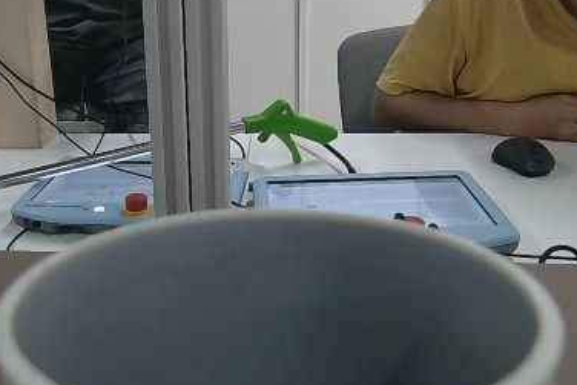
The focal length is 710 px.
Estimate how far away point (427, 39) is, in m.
1.254
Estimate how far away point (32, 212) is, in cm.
91.4
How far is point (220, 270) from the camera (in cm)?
14.5
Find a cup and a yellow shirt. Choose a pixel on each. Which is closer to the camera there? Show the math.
Cup: at (227, 368), depth ~ 14.5 cm
Yellow shirt: at (494, 37), depth ~ 118.0 cm
Compare the depths: 14.5 < 118.0
Closer to the camera: cup
